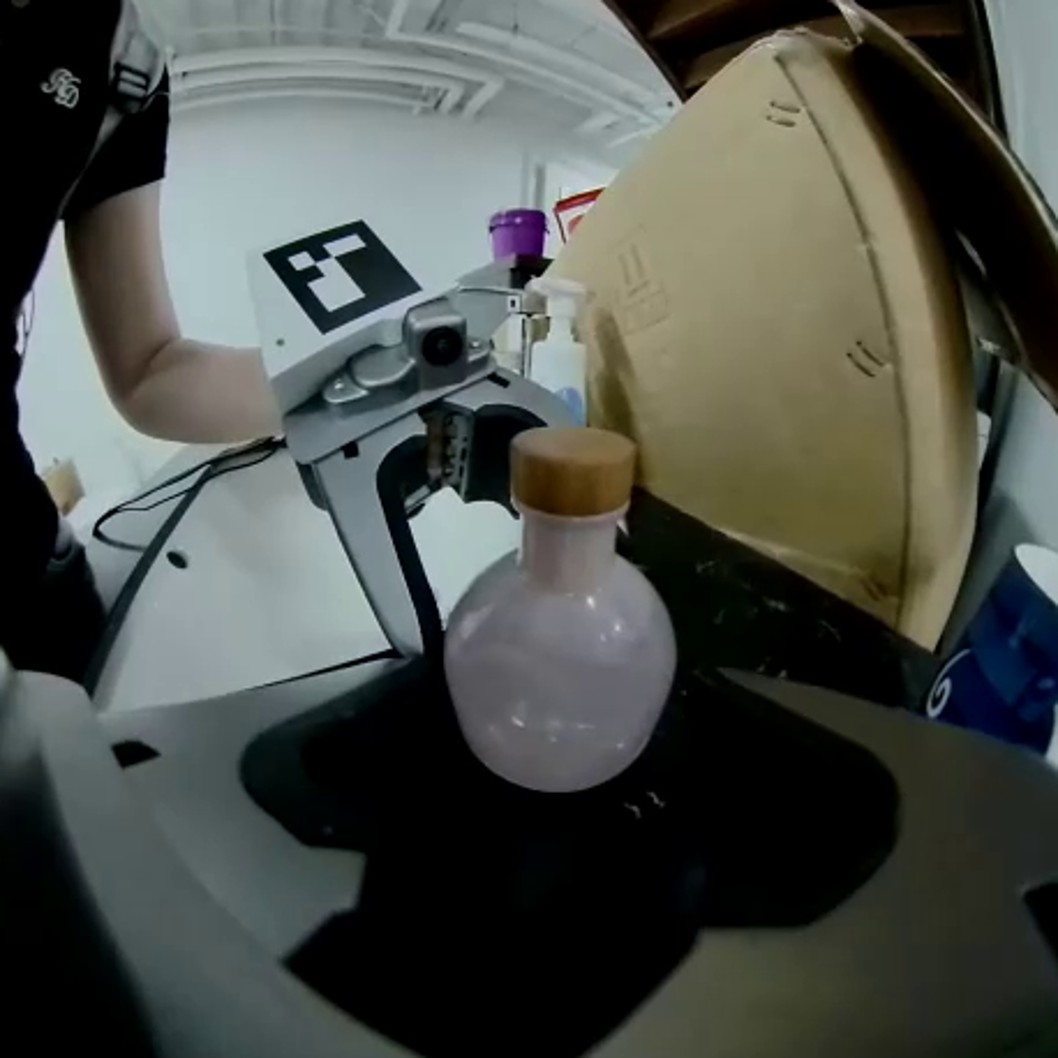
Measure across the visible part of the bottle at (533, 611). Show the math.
Physical size ≈ 4.7 cm
Edges: (453, 611), (666, 611)
Apparent size = 666 − 453 = 213 px
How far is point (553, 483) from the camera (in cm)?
6.3
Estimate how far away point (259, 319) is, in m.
0.100
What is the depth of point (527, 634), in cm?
6.4
